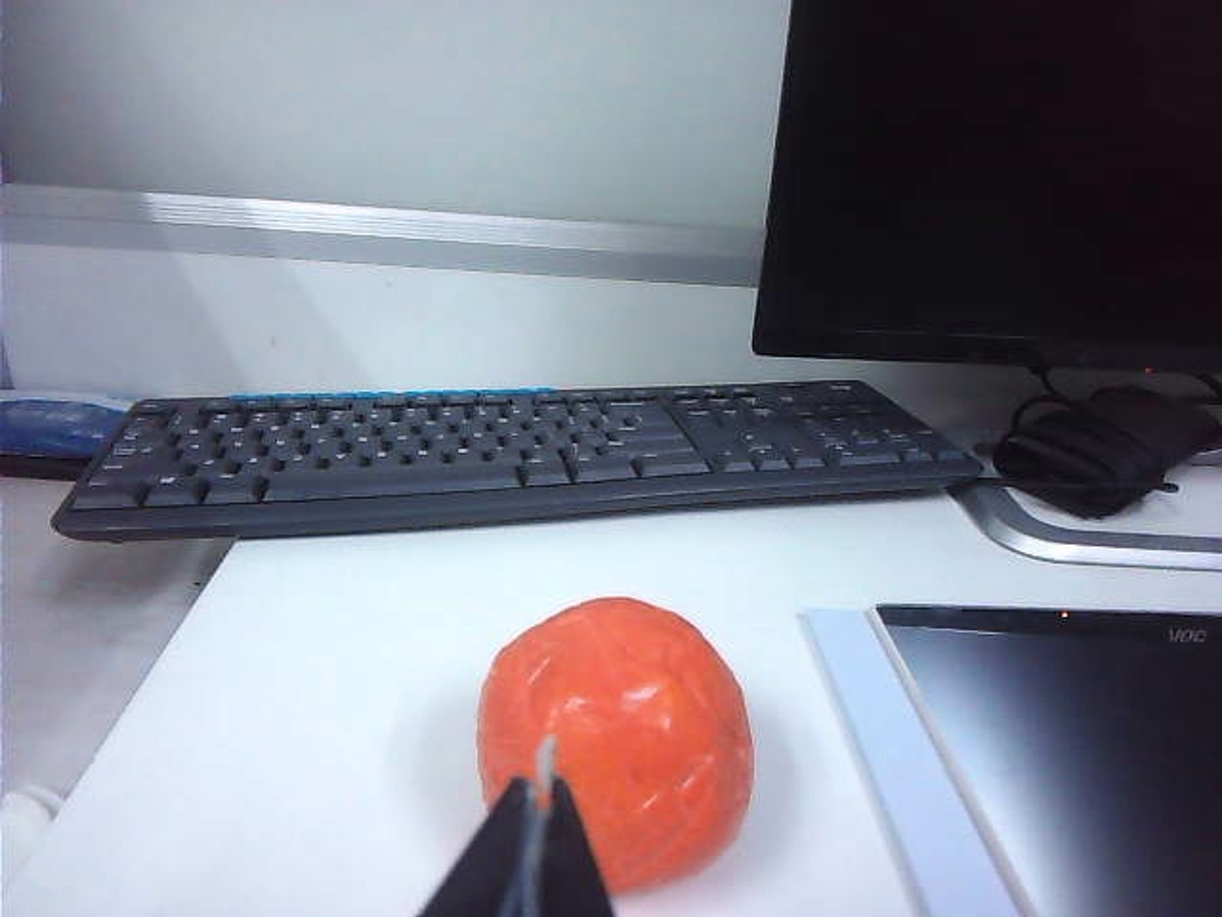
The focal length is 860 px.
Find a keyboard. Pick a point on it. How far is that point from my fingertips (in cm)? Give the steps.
Where the fingertips would meet: pixel (542, 808), depth ≈ 9.5 cm
Keyboard: pixel (516, 447), depth ≈ 44.9 cm
Ahead = object depth - fingertip depth = 44.9 - 9.5 = 35.4 cm
Right of the fingertips ≈ -4.8 cm
Down from the fingertips ≈ -4.5 cm
Straight-line distance = sqrt(ahead^2 + right^2 + down^2) = sqrt(35.4^2 + (-4.8)^2 + (-4.5)^2) = 36.0 cm
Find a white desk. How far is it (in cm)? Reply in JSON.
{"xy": [382, 612], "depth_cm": 34.9}
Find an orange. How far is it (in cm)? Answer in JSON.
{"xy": [619, 734], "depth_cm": 21.2}
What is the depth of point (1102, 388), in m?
0.554
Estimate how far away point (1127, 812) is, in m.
0.273
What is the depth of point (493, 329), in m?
0.587
